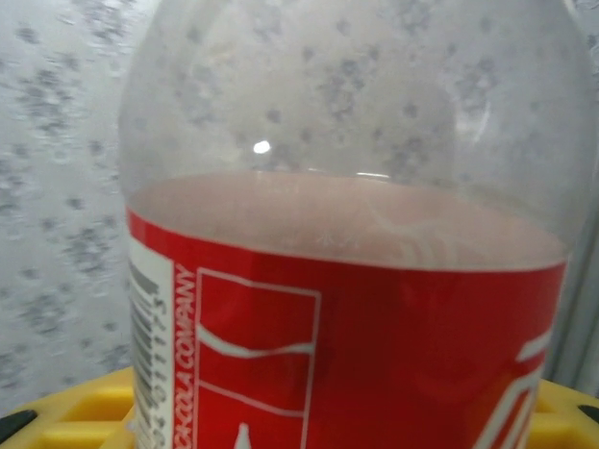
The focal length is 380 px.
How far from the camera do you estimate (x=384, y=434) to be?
0.047 meters

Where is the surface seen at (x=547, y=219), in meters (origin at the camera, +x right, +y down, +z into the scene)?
(0.203, -0.004, 0.304)

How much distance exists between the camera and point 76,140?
0.994 ft

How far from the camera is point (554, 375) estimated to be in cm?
42.4

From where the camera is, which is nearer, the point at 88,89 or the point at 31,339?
the point at 88,89

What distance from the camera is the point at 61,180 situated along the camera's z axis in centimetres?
31.4

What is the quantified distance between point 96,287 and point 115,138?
14.5cm

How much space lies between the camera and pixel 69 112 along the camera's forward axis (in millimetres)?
294

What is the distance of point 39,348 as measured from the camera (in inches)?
14.71

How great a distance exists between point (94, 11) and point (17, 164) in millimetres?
139

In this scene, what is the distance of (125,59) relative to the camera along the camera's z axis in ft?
0.930

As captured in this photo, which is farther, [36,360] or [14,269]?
[36,360]

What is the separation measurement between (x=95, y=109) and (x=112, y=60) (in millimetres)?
40

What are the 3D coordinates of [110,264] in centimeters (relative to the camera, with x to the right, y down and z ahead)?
(-17.5, 3.7, 34.6)

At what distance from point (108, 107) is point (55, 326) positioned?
224 mm

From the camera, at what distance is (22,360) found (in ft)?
1.238

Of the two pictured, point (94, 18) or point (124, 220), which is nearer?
point (94, 18)
